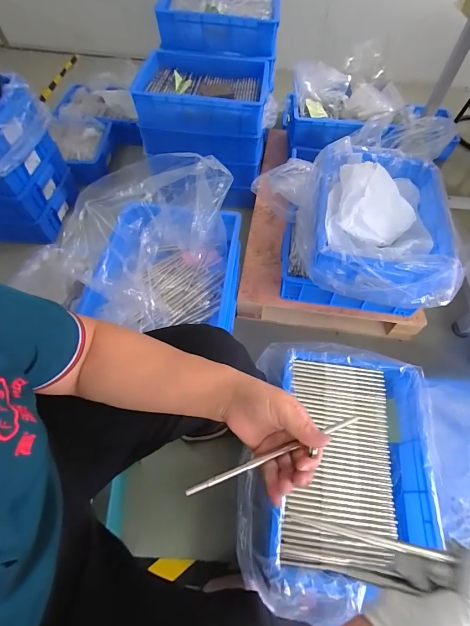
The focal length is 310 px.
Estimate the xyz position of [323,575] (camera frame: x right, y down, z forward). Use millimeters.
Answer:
(151, 435, 533)

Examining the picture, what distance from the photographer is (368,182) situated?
2.207 ft

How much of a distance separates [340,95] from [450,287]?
0.785m

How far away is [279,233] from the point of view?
40.77 inches

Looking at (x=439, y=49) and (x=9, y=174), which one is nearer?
(x=9, y=174)

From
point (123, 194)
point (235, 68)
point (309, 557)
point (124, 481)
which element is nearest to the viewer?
point (309, 557)

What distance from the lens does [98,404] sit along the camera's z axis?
16.06 inches

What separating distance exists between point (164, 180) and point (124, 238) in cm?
16.8

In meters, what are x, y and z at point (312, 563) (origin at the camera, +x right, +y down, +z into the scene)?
(0.137, 0.428, 0.551)

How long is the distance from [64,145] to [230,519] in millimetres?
1439

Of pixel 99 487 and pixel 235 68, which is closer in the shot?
pixel 99 487

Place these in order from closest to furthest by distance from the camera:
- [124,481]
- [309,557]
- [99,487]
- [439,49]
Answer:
[99,487] → [309,557] → [124,481] → [439,49]

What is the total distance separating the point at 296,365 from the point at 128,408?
554mm

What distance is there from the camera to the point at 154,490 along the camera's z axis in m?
0.841

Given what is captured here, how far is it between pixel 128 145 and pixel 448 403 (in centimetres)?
158.0

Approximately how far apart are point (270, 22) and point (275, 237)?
0.683 meters

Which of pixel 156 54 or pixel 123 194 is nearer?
pixel 123 194

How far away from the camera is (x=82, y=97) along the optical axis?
1474 millimetres

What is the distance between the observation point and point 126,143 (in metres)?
1.413

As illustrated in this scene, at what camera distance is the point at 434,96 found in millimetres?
1227

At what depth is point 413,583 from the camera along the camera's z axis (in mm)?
280

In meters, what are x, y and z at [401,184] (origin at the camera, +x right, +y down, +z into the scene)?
(0.483, -0.373, 0.829)

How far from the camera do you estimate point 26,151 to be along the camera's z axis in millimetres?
975
